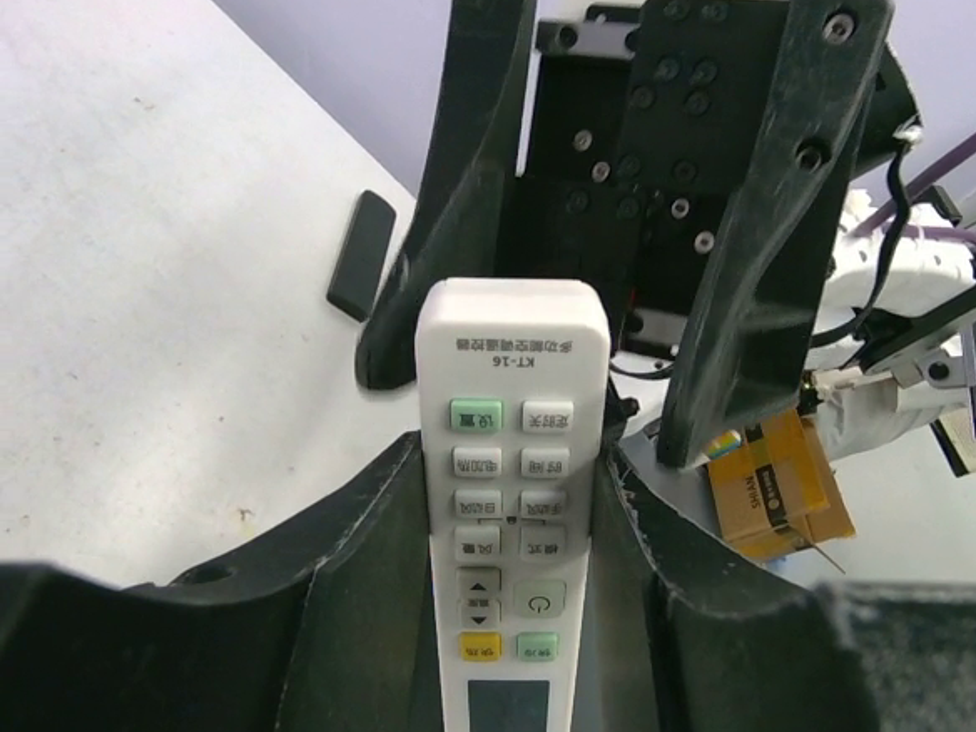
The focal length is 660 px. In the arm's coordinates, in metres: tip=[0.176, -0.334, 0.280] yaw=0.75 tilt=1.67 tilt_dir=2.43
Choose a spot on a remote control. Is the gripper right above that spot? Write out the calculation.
Remote control: pixel (510, 351)
Where the gripper would land: (509, 452)
Error right in the image ≈ -0.026 m
Error up in the image ≈ -0.009 m (measured in the arm's xy plane; from this camera angle, the point appears above the landing spot)
Image right, in the arm's axes = (cos(yaw), sin(yaw)) = (cos(0.75), sin(0.75)) = (0.732, 0.682)
Image up, in the arm's axes = (-sin(yaw), cos(yaw)) = (-0.682, 0.732)
Move = error right × image right + error up × image up = -0.026 × (0.732, 0.682) + (-0.009) × (-0.682, 0.732) = (-0.013, -0.024) m
Goal = tip + move = (0.176, -0.334) + (-0.013, -0.024) = (0.163, -0.358) m
Distance to move = √((-0.013)² + (-0.024)²) = 0.027 m
Lined up (within 0.02 m)? 0.027 ≥ 0.02, so no
